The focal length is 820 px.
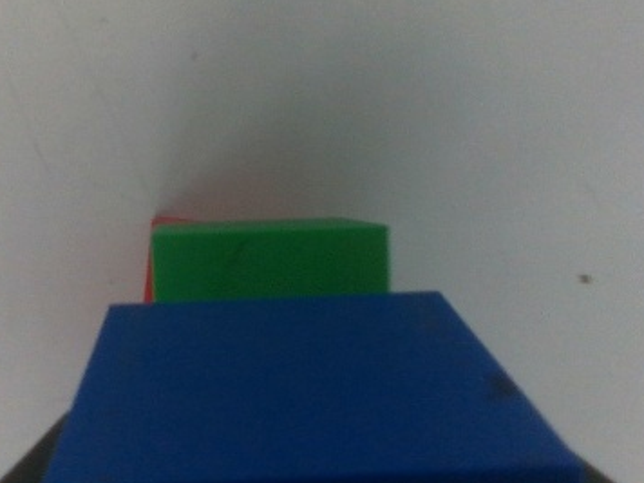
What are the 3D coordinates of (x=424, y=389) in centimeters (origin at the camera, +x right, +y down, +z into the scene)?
(1.6, 2.3, 12.5)

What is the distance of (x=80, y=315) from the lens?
0.258 meters

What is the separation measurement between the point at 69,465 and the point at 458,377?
0.060 metres

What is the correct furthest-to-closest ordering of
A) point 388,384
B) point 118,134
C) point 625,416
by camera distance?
point 625,416 > point 118,134 > point 388,384

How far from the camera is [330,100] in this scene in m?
0.265

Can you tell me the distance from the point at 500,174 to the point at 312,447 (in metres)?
0.182

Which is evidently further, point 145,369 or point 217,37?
point 217,37

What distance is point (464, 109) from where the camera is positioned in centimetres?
27.2

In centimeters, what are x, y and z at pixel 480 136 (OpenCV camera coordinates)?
(5.2, -3.4, 27.3)

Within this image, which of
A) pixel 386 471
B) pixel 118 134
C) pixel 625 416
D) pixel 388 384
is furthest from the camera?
pixel 625 416

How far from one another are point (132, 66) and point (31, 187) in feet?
0.163

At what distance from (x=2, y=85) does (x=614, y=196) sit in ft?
0.659

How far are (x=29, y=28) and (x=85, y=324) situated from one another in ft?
0.309

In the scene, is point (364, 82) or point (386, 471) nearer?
point (386, 471)

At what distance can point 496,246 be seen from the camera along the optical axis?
27.6 centimetres

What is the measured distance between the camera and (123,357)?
137 millimetres

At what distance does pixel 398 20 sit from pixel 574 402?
0.140 metres

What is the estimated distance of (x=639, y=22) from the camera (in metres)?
0.278

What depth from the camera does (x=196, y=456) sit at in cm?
10.4

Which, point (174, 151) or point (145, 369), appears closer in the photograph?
point (145, 369)

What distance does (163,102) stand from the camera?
0.258 m

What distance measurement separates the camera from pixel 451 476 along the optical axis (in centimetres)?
10.5

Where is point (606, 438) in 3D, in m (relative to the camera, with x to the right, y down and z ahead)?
(0.097, 0.067, 0.285)
